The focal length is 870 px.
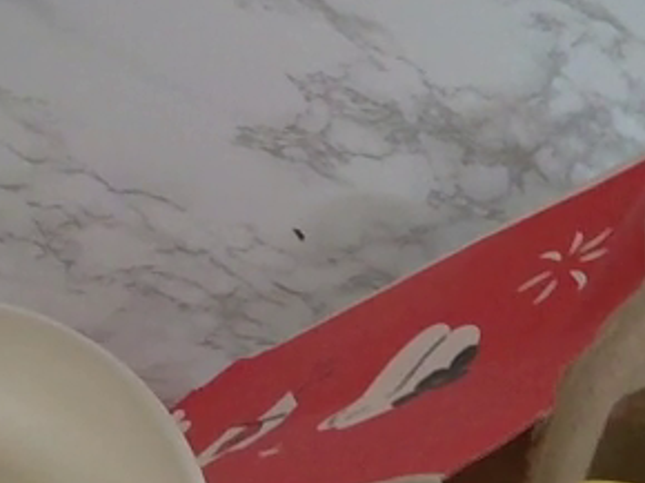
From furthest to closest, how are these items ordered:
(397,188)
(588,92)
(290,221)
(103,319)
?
(588,92)
(397,188)
(290,221)
(103,319)

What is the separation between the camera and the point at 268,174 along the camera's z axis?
17.32 inches

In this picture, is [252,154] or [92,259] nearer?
[92,259]

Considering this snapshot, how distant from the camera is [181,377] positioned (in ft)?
1.24

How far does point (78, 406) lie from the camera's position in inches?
6.12

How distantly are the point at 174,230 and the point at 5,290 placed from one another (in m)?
0.08

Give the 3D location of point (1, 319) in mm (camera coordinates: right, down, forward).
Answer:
(-53, 13, 141)

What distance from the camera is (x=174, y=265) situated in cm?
39.6

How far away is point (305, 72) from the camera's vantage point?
1.561ft

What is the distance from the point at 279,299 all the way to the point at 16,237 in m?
0.12

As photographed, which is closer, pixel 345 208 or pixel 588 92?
pixel 345 208

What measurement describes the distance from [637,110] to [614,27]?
6.5 cm

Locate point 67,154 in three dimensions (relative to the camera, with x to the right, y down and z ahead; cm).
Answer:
(-11.6, -3.9, 38.9)

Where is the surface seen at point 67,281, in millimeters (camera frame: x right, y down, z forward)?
(-110, 17, 369)

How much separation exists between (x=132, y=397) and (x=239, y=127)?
1.006 feet

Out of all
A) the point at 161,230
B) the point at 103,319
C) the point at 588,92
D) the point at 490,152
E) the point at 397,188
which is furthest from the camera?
the point at 588,92

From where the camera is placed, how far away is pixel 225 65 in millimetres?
451

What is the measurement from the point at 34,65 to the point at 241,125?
0.346 ft

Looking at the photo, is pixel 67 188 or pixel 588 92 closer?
pixel 67 188

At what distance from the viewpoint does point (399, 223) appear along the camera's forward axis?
471 millimetres

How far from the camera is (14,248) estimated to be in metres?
0.36

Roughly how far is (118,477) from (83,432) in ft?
0.04

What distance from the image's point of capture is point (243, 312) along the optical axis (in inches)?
15.97
